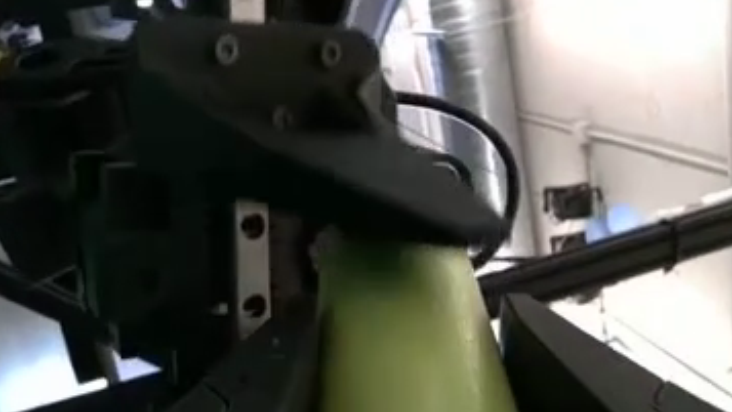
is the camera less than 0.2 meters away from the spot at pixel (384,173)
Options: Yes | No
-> Yes
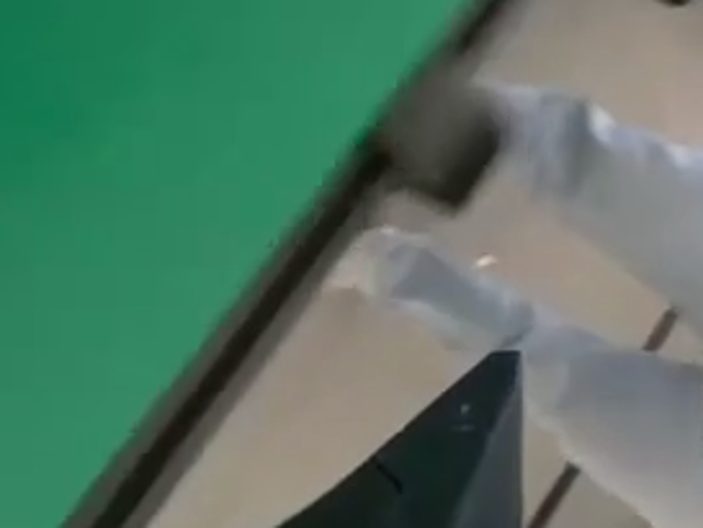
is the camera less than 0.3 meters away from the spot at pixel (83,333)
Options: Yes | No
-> Yes
